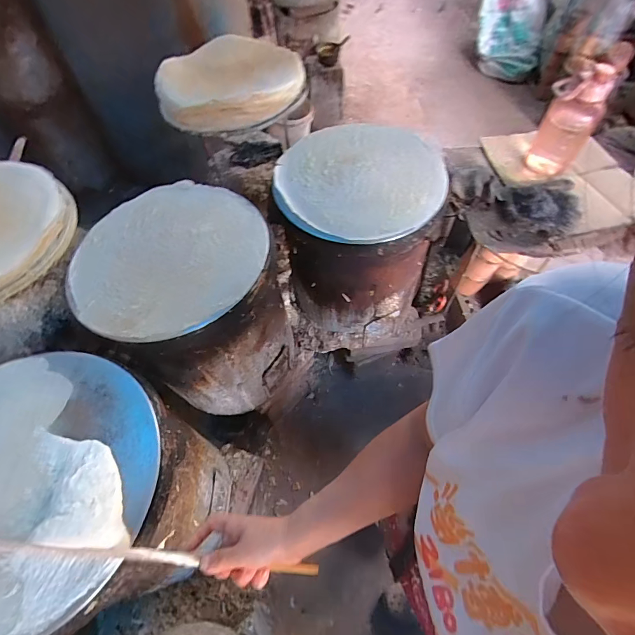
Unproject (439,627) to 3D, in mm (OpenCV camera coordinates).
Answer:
(93, 235, 282)

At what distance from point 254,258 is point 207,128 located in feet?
1.55

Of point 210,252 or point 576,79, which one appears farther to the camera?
point 576,79

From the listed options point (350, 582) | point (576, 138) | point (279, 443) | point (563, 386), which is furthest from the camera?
point (279, 443)

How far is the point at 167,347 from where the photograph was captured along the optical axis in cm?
62.1

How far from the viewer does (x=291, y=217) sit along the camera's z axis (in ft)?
2.54

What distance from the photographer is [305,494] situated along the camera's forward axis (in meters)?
1.28

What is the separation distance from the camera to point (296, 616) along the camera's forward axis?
1.09m

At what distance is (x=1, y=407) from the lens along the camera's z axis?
0.55 metres

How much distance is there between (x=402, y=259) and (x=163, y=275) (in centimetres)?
49.2

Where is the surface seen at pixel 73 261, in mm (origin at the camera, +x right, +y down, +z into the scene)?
(-473, -108, 721)

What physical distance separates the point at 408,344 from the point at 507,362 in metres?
1.02

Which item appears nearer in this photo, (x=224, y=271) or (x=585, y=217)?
(x=224, y=271)

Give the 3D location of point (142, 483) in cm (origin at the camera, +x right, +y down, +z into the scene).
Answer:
(-23.5, 22.4, 50.0)

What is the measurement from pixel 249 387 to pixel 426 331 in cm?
60.8

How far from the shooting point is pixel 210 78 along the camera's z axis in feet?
3.53

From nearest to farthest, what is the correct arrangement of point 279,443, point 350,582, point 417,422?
point 417,422 < point 350,582 < point 279,443

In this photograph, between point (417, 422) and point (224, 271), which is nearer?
point (417, 422)

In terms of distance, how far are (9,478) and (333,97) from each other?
2.15 metres

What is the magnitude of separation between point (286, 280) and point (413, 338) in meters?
0.56

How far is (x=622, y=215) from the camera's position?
845 millimetres

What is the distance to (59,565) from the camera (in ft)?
1.50

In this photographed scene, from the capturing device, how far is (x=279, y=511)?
1.23 m
